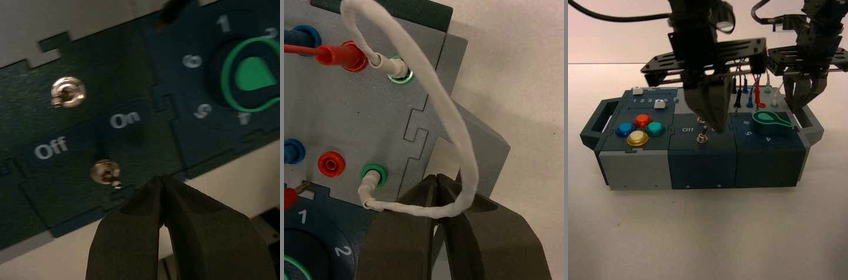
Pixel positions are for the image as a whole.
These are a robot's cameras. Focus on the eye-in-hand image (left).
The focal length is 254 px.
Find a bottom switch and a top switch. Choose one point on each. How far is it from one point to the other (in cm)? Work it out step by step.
Bottom switch: at (105, 172), depth ≈ 15.9 cm
Top switch: at (68, 92), depth ≈ 14.0 cm
Difference in the image plane ≈ 5.0 cm
Depth difference = 15.9 − 14.0 = 1.9 cm
Distance = √(difference in the image plane² + depth difference²) = √(5.0² + 1.9²) = 5.3 cm
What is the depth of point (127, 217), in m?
0.085
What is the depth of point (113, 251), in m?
0.070
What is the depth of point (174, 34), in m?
0.144
